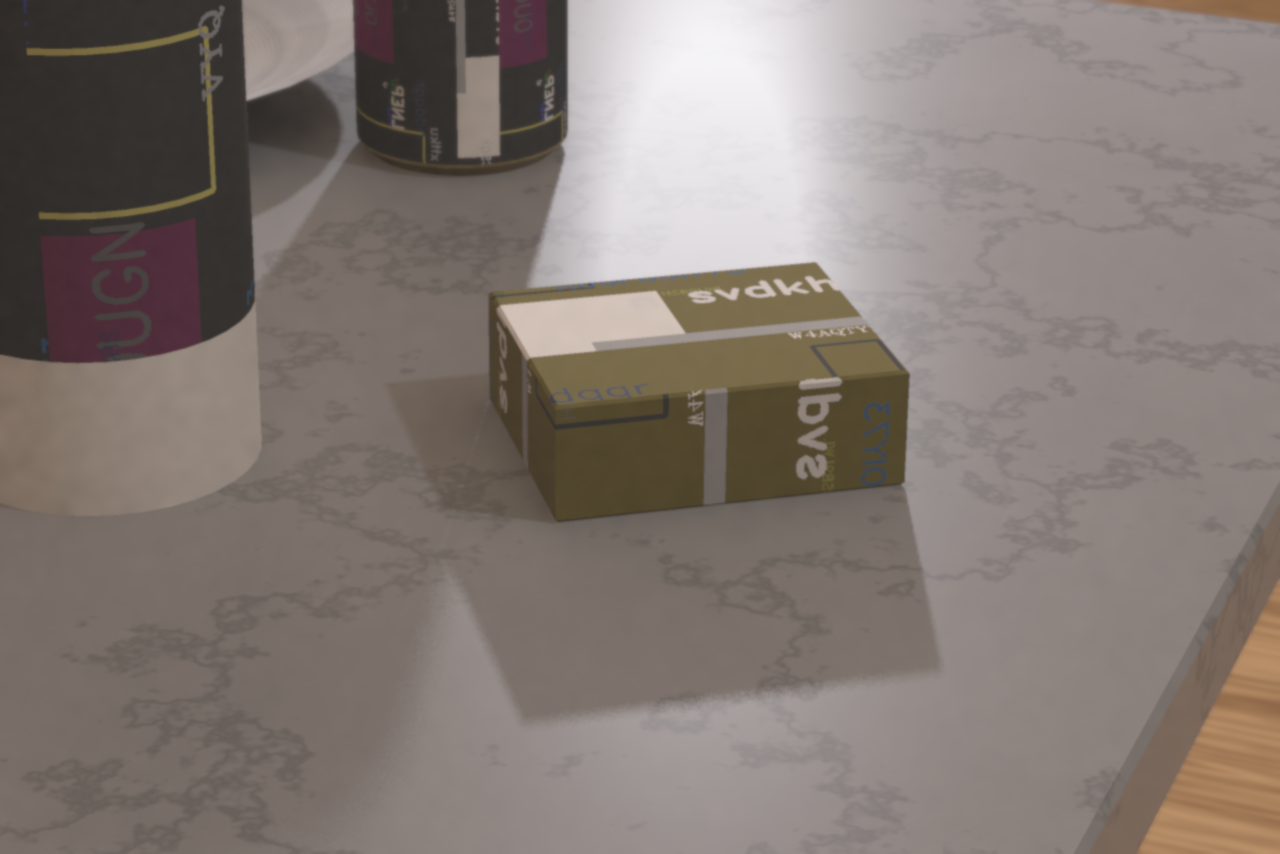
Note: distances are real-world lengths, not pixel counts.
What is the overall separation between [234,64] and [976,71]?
0.39 meters

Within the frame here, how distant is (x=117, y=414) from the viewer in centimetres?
76.1

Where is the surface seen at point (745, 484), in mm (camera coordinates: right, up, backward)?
(25, -14, -778)

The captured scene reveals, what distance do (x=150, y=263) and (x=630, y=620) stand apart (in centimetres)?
14.0

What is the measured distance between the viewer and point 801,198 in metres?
0.97

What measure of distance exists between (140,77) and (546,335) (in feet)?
0.41

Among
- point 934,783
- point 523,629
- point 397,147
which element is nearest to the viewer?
point 934,783

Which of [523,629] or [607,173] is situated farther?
[607,173]

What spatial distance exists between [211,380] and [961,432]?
0.19 m

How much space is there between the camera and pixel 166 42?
0.73 metres

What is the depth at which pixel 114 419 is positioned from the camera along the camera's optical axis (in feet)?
2.50

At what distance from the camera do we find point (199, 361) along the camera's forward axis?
767 millimetres

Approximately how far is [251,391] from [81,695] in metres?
0.12

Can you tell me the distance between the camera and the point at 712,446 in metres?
0.77

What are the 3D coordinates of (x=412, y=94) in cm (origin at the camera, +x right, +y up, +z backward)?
(-6.9, 10.0, -97.2)

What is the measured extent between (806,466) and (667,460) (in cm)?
3.5

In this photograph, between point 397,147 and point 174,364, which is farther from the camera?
point 397,147

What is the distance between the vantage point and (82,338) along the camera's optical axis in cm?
75.1

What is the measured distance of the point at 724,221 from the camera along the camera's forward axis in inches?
37.46

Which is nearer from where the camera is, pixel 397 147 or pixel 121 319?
pixel 121 319

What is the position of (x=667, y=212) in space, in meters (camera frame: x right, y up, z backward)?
(0.008, 0.064, -0.958)

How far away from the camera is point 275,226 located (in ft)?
3.10

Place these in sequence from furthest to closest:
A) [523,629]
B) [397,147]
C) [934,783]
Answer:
[397,147] → [523,629] → [934,783]
